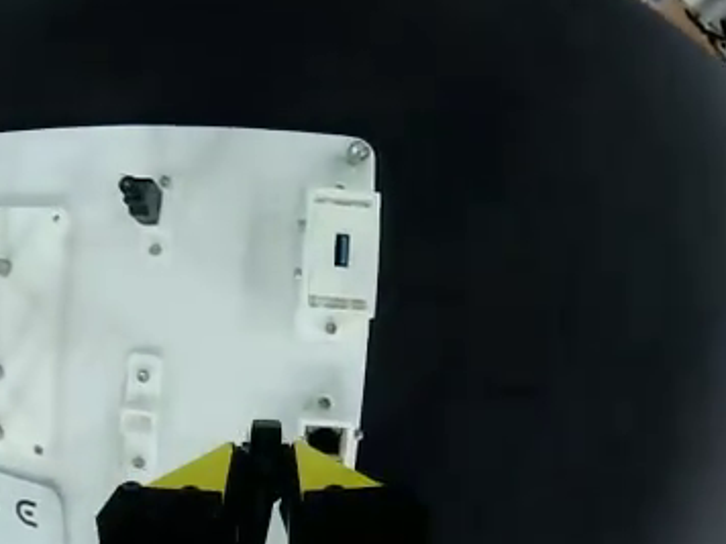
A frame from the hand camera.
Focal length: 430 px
Question: Tell me the distance from the viewpoint to the spot at (86, 180). A rough figure will do.
Answer: approx. 0.17 metres

Question: For this image, determine the depth of the sockets located at (341, 249). A rough figure will do.
Answer: approx. 0.17 metres

Question: From this vantage point, how far off is the spot at (245, 432)? A rough figure will do.
Answer: approx. 0.17 metres

Question: need distance the sockets located at (341, 249) to the thin dark plug located at (260, 439)
A rough figure will do.
Answer: approx. 0.08 metres

